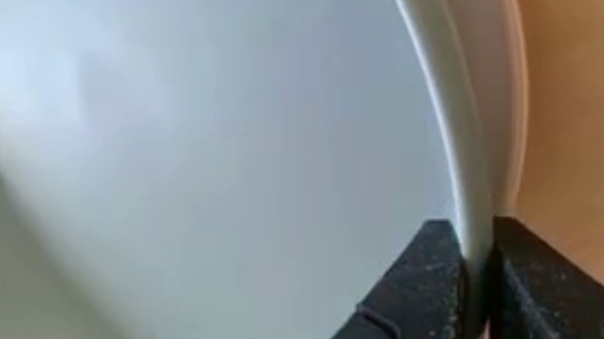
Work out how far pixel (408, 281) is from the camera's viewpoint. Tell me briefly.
The depth at pixel (408, 281) is 0.08 m.
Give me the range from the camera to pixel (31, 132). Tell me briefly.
Pixel (31, 132) has a depth from the camera of 0.18 m.
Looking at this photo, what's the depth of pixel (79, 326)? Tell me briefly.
The camera is separated from pixel (79, 326) by 0.19 m.
